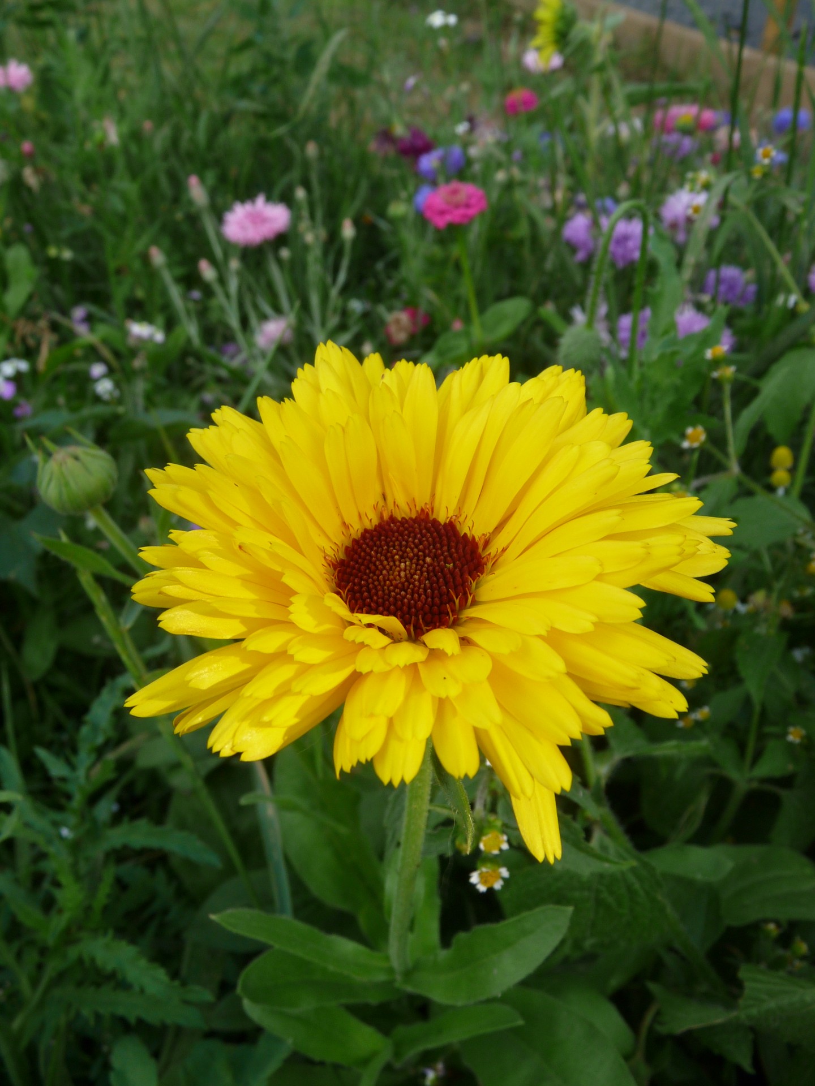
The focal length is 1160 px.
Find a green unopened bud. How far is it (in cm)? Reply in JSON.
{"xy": [76, 478], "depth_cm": 16.4}
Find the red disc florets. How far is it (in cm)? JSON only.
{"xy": [410, 571], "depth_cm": 15.5}
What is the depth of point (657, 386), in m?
0.19
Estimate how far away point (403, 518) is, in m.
0.17
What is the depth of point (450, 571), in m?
0.16
